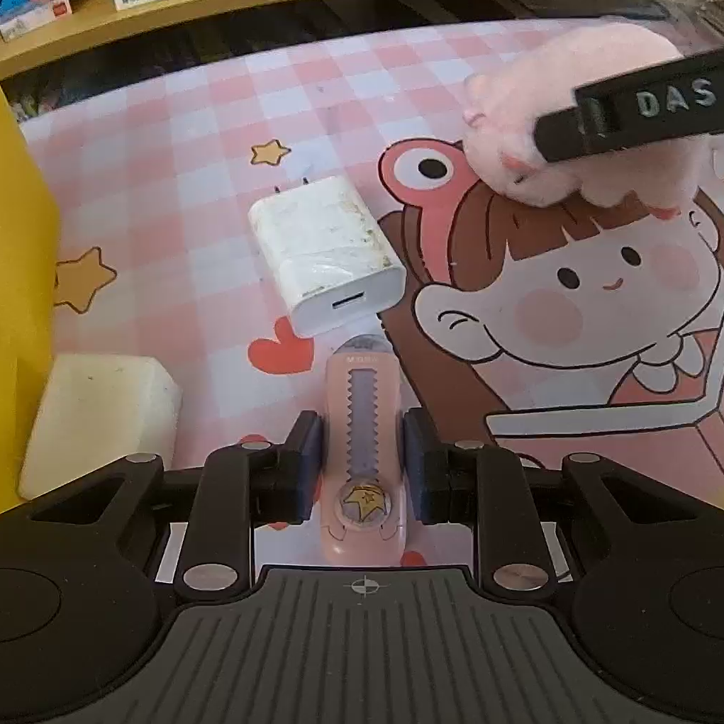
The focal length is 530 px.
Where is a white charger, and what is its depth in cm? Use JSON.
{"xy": [326, 254], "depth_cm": 18.2}
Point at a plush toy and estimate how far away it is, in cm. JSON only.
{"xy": [572, 67], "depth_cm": 18.0}
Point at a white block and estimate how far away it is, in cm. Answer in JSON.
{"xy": [103, 422], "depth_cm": 14.1}
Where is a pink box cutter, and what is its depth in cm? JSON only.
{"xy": [362, 372], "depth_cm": 15.5}
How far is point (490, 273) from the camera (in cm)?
21.0
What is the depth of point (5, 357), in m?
0.145
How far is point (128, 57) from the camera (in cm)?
38.1
